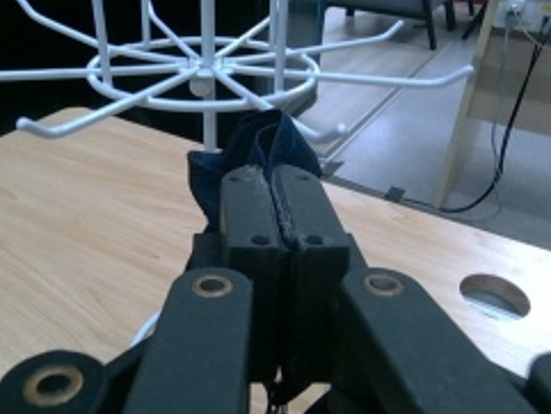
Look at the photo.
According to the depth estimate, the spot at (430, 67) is 2.84 metres from the camera.
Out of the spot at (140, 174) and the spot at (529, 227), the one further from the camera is the spot at (529, 227).
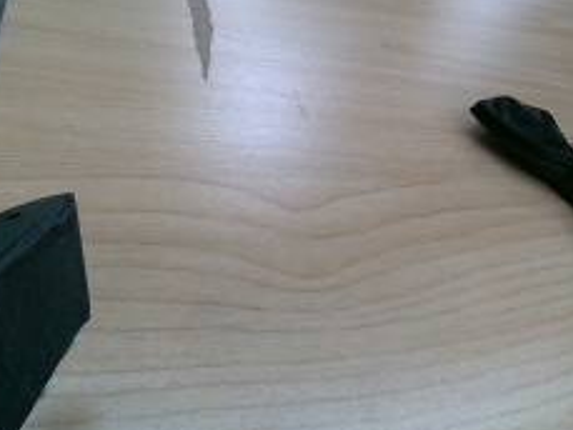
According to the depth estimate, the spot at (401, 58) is 0.25 metres from the camera.
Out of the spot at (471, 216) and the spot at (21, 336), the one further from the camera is the spot at (471, 216).
